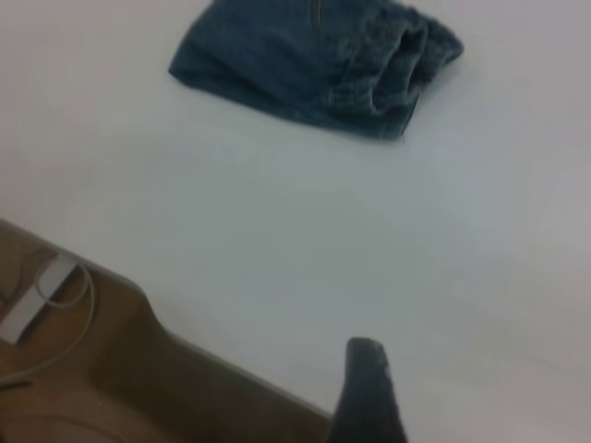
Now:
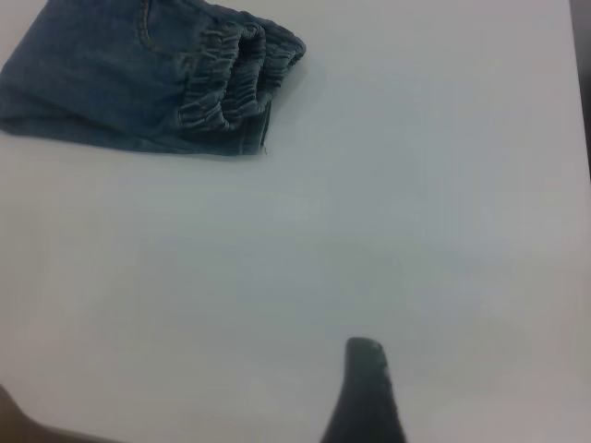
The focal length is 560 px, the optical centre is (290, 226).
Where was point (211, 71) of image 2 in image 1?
[371, 59]
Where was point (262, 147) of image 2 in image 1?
[402, 135]
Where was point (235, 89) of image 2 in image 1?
[388, 78]
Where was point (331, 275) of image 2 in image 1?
[443, 266]
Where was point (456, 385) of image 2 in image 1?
[542, 393]
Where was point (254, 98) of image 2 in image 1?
[405, 89]
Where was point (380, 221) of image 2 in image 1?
[502, 226]
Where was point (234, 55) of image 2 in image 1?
[394, 47]
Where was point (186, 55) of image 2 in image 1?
[350, 41]
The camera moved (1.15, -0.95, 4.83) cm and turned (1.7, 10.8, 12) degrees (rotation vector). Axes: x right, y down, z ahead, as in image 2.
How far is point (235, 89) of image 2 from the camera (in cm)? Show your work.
In image 1: (388, 78)
Lens distortion: small
Corrected for the turn = (388, 78) rotated by (-1.7, -10.8, -12) degrees = (251, 91)
Disparity in x = 251 - 235 = 16 px
Pixels from centre = 251 - 290 = -39 px
Depth = (focal length * move right - pixels from centre * move ahead) / disparity = (560 * 1.15 - (-39) * 4.83) / 16 = (644 - (-188.37)) / 16 = 832.37 / 16 = 52.0 cm
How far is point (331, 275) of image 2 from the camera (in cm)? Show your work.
In image 1: (443, 266)
Lens distortion: small
Corrected for the turn = (443, 266) rotated by (-1.7, -10.8, -12) degrees = (341, 260)
Disparity in y = 260 - 275 = -15 px
Pixels from centre = 260 - 226 = 34 px
Depth = (focal length * move down - pixels from centre * move ahead) / disparity = (560 * (-0.95) - 34 * 4.83) / (-15) = (-532 - 164.22) / (-15) = -696.22 / (-15) = 46.4 cm
